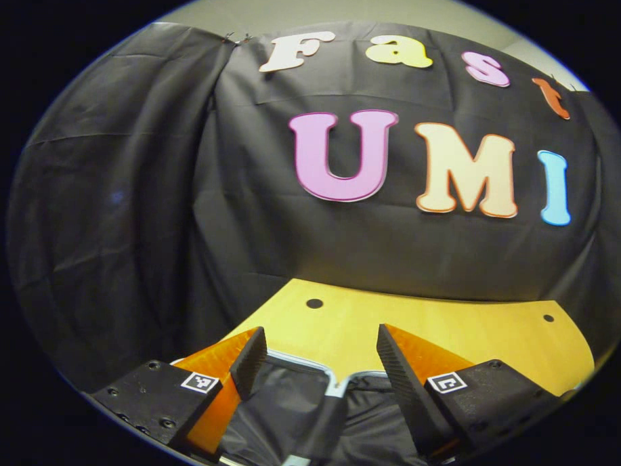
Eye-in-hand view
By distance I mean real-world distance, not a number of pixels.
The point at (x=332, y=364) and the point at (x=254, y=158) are 70.3 centimeters apart.
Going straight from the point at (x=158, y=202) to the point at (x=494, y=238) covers 106.1 centimeters.
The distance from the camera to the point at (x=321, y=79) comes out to 52.5 centimeters.
